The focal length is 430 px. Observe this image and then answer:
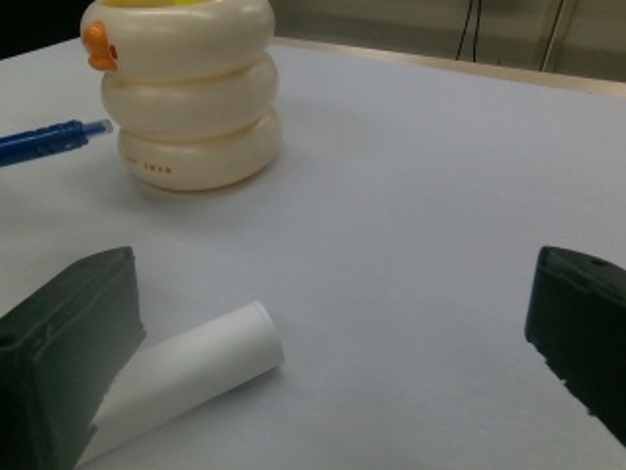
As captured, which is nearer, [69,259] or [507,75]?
[69,259]

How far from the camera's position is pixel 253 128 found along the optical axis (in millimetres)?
243

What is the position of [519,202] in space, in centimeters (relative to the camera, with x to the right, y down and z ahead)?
(11.1, -1.7, 23.4)

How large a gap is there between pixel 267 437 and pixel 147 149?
0.16 meters

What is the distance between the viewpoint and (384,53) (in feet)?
1.69

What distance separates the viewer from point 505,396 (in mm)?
146

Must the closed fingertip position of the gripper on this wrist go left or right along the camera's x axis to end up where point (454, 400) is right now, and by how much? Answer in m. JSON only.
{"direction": "right", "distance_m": 0.044}

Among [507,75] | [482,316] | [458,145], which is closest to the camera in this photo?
[482,316]

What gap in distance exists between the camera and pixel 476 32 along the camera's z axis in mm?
1332

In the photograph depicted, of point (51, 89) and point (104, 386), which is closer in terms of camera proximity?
point (104, 386)

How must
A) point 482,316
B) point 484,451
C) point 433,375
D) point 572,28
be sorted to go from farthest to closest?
point 572,28
point 482,316
point 433,375
point 484,451

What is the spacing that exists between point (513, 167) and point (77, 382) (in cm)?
26.1

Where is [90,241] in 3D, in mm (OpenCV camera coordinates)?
(-115, 4, 215)

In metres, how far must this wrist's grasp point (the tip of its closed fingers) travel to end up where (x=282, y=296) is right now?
0.08

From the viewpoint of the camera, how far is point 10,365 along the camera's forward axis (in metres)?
0.05

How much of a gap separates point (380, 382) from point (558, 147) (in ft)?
0.71

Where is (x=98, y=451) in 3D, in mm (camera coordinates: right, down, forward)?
(-66, 66, 127)

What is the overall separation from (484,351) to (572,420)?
33 mm

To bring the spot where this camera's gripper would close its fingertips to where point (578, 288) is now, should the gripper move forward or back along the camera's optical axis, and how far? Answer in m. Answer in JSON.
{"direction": "back", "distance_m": 0.033}

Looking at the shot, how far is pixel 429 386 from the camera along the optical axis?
149 mm

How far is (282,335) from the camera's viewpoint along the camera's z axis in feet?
0.55

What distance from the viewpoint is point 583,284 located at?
79mm

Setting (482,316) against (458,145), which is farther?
(458,145)

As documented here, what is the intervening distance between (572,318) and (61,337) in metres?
0.09

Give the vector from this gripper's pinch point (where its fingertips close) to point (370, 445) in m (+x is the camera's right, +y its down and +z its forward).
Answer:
(0.014, 0.060, 0.021)

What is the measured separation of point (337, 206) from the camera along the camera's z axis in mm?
234

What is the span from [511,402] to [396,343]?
0.04 m
